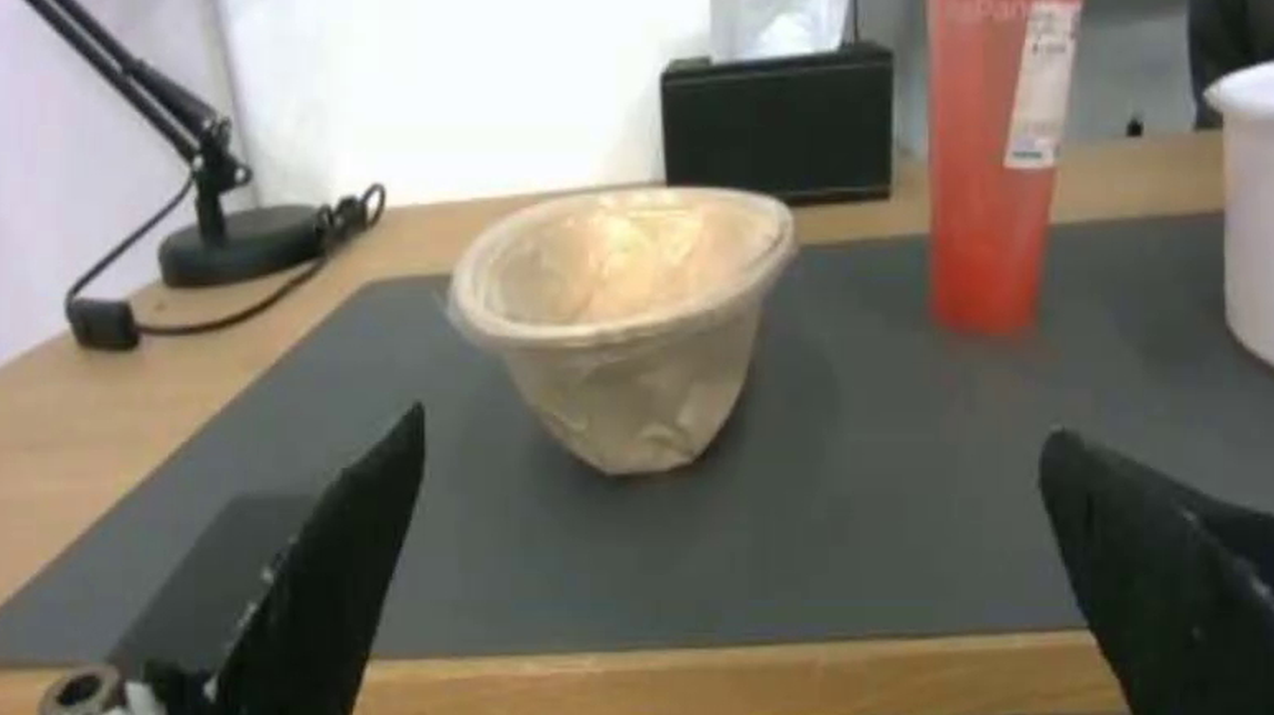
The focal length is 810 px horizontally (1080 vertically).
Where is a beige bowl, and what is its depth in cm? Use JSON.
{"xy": [645, 358], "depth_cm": 29.1}
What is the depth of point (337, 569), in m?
0.101
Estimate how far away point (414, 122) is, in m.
0.866
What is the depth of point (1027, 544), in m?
0.284
